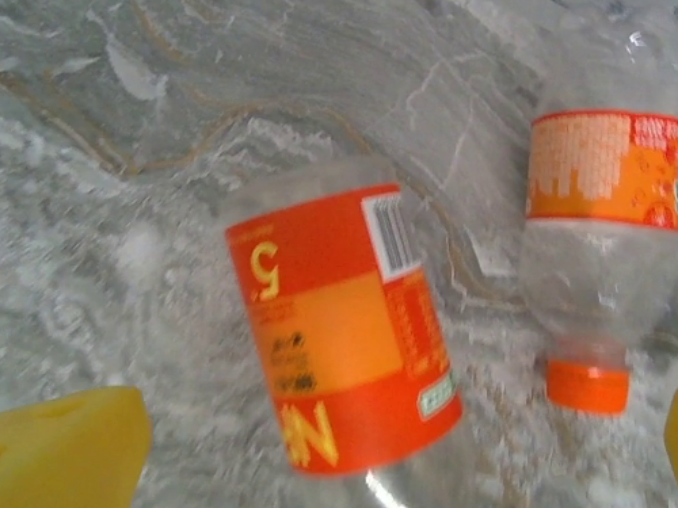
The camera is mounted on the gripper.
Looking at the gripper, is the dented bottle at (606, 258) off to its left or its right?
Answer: right
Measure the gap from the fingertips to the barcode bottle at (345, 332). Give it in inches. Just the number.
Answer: 2.1
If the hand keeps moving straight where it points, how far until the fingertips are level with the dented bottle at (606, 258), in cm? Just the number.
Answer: 9.5
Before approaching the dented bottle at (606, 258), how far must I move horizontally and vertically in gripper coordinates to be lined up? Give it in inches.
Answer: right by 2.8, down by 0.9
